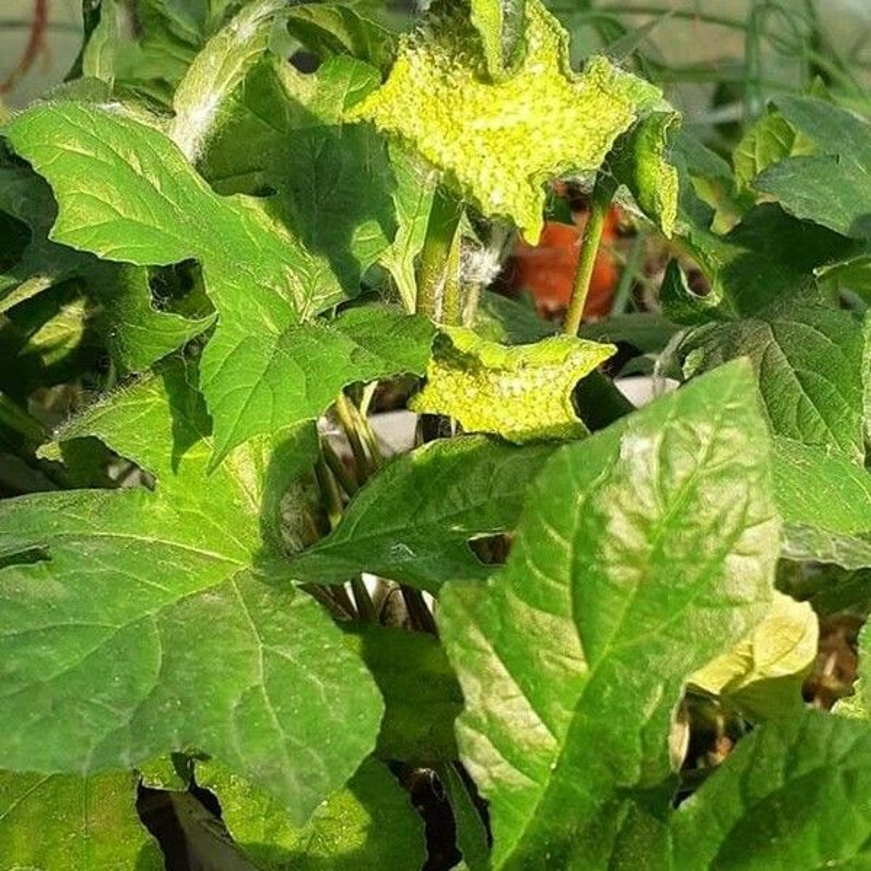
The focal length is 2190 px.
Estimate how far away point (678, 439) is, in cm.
65.4
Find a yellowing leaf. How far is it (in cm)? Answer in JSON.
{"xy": [510, 383], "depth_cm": 75.9}
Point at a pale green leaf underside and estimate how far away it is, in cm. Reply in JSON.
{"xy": [608, 616], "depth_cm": 66.7}
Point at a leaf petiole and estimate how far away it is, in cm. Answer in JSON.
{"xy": [588, 251], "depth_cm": 83.2}
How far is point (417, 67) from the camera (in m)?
0.72
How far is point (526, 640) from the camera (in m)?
0.67
